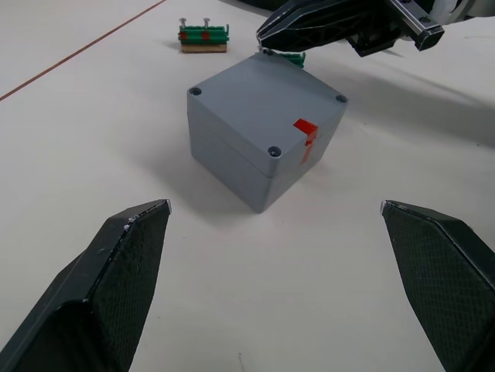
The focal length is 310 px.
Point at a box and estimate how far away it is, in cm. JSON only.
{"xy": [264, 118], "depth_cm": 17.8}
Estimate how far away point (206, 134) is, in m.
0.192
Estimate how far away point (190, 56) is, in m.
0.299
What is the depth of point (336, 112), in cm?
18.9
